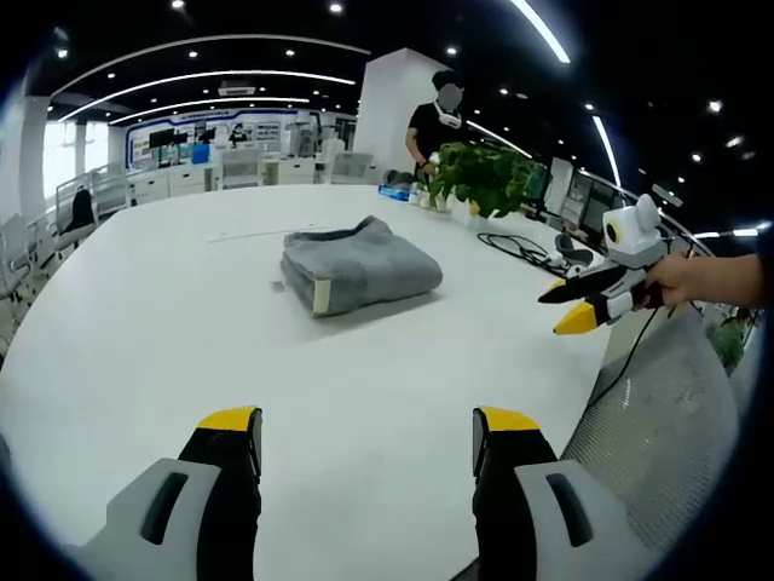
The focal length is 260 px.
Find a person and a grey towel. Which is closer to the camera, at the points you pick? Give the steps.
Person: pixel (435, 121), depth ≈ 143.5 cm
Grey towel: pixel (360, 268), depth ≈ 28.6 cm
Comparison: 28.6 < 143.5
Answer: grey towel
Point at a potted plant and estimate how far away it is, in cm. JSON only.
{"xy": [484, 176], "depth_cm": 67.1}
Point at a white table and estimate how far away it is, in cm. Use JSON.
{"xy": [169, 339], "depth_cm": 20.5}
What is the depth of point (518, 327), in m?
0.33
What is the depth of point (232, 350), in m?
0.22
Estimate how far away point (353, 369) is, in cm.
23.0
